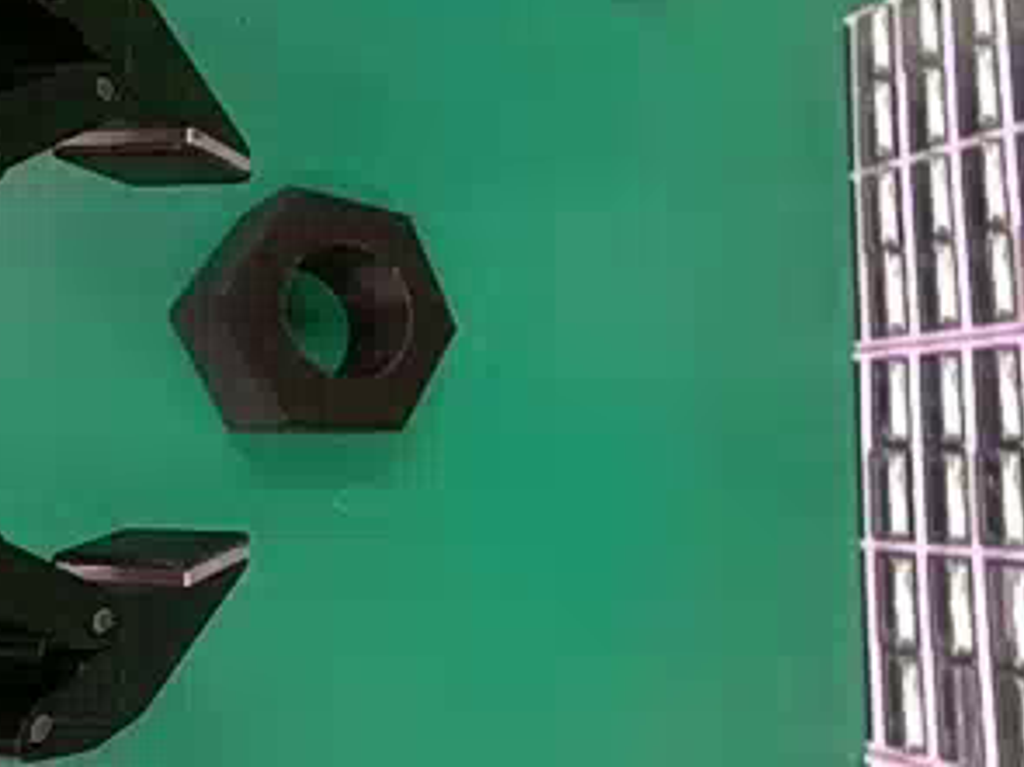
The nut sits 25 cm from the camera.
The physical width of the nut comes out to 10 cm.
